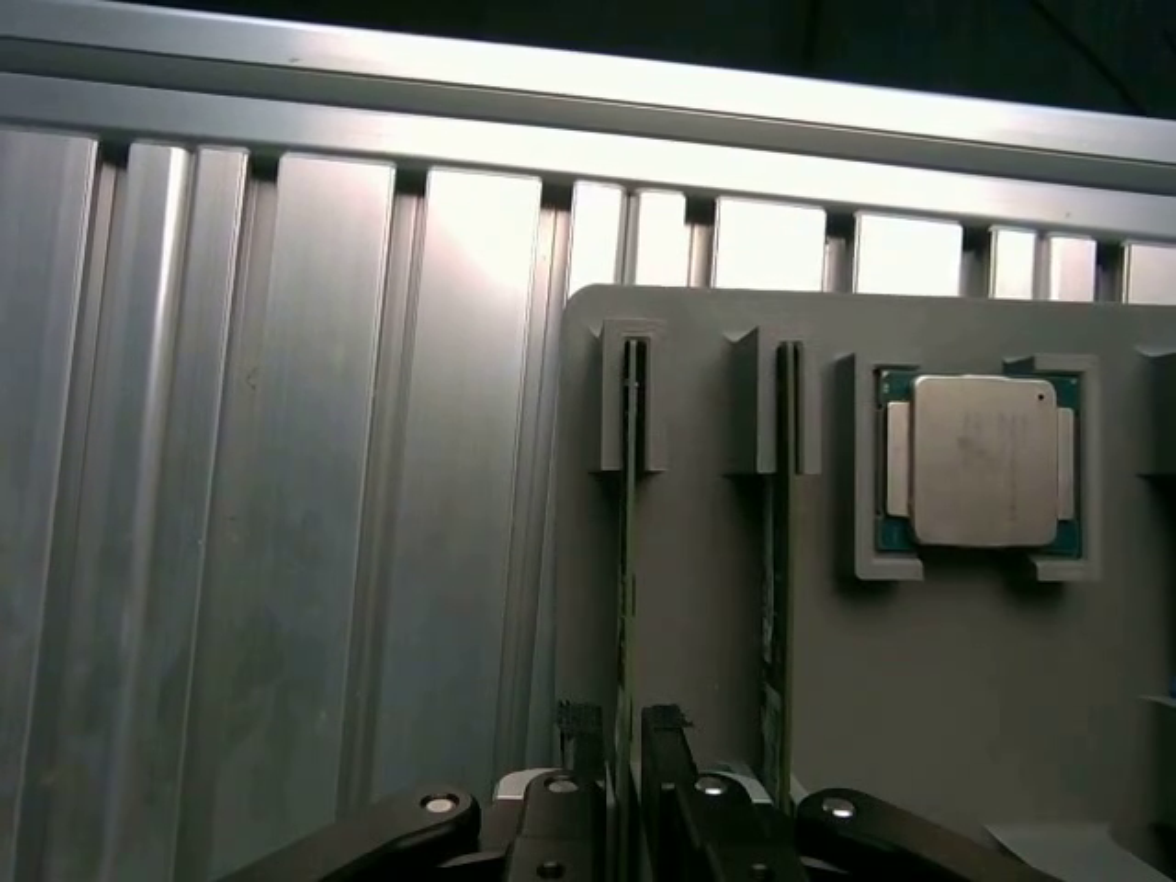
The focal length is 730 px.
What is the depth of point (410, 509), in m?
0.19
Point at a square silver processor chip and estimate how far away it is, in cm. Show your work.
Pixel: (982, 430)
Opposite edges: (983, 377), (983, 546)
Size in pixels = 546 - 377 = 169 px
True size: about 4.2 cm
Depth = focal length * true size / size in pixels = 730 * 4.2 / 169 = 18.1 cm
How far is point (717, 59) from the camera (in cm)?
108.6
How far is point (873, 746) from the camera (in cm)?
18.7
